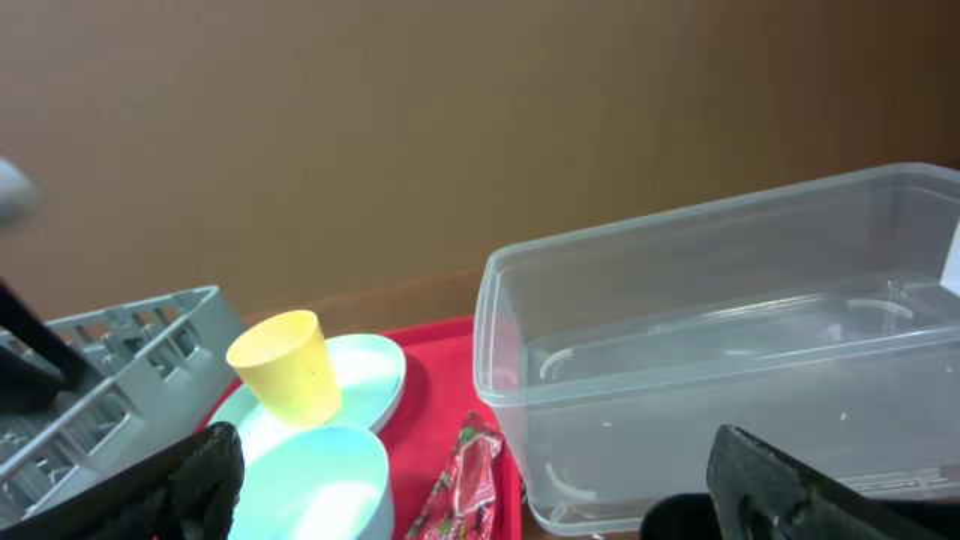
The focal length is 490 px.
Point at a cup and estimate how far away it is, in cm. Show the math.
Location: (278, 357)
Edge pixels: (250, 386), (329, 360)
Apparent size = √((329 − 250)² + (386 − 360)²) = 83 px
Physical size ≈ 6.2 cm
Depth = focal length × physical size ÷ apparent size = 490 × 6.2 ÷ 83 = 36.6 cm
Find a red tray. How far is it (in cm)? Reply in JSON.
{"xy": [417, 434], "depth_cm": 37.7}
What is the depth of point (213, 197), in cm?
62.6
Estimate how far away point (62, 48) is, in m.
0.563
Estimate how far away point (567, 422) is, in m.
0.249
